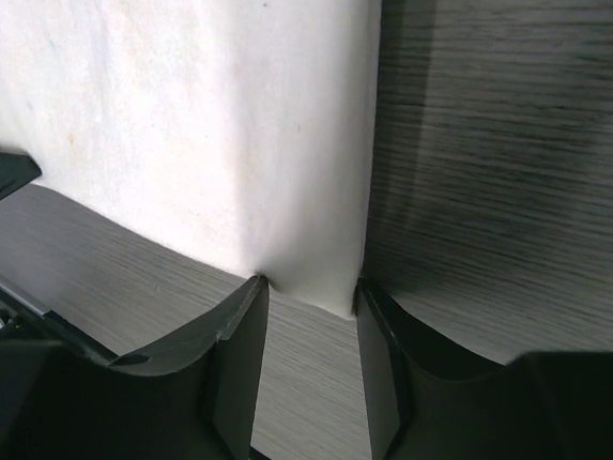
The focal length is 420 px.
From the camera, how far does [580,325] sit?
0.361 ft

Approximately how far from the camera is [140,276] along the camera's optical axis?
0.257m

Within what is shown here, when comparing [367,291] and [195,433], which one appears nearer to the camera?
[195,433]

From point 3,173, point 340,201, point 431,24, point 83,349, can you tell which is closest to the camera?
point 431,24

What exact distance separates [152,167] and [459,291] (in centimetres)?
12.9

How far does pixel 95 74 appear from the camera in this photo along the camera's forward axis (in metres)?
0.169

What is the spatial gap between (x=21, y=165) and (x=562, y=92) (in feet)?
0.844

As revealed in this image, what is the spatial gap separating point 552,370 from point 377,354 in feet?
0.219

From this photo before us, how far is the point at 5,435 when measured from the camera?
3.1cm

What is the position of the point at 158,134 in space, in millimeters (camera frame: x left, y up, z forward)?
(57, 37, 163)

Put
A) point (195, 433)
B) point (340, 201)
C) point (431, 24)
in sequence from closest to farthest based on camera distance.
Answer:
point (195, 433), point (431, 24), point (340, 201)

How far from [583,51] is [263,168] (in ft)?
0.297

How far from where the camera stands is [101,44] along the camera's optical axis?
6.21 inches

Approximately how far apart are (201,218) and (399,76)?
0.323ft

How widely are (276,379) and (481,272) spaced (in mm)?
136

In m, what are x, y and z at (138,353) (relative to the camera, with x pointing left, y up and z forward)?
(0.031, -0.023, 0.078)

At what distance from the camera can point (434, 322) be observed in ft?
0.456

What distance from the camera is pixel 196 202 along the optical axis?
0.169 metres

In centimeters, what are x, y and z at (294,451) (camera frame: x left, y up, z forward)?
(0.7, -13.4, 24.9)

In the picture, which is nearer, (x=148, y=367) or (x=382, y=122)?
(x=148, y=367)

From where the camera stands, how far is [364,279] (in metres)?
0.139

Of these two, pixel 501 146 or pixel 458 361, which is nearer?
pixel 458 361

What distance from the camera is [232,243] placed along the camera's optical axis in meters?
0.166
